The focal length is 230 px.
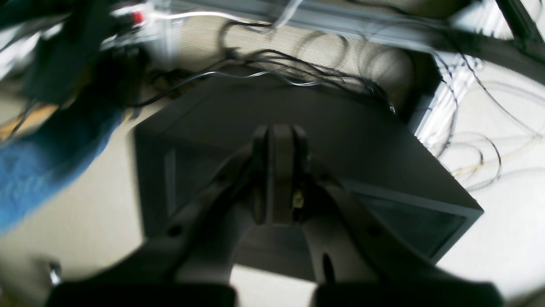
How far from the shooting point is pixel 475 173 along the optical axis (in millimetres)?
500

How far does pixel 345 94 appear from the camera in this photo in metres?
0.423

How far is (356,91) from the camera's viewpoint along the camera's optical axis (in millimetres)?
440

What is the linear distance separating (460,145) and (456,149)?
11 millimetres

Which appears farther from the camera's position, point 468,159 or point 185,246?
point 468,159

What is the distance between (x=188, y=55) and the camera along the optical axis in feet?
1.427

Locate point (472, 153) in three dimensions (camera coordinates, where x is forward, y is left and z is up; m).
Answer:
(0.477, -0.407, 0.006)

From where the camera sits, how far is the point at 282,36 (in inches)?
15.64

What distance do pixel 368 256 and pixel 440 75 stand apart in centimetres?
45.8

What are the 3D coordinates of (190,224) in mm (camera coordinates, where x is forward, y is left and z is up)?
(65, 24, -19)

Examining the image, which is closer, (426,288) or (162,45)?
(426,288)

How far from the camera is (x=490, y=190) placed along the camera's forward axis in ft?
1.692

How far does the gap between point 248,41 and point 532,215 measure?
29.43 inches

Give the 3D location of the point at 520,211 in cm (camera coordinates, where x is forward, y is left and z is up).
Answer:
(53.2, -57.2, -13.0)

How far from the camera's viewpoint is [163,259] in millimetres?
54

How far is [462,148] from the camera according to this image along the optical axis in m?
0.473

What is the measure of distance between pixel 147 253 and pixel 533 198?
30.13 inches

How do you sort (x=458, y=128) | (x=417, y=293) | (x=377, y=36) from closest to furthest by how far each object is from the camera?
(x=417, y=293) → (x=377, y=36) → (x=458, y=128)

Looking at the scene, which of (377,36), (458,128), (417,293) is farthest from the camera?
(458,128)

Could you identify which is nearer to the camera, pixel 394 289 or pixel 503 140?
pixel 394 289

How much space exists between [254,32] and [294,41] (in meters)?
0.071

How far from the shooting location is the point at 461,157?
0.485m

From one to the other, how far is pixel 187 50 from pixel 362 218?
0.463m
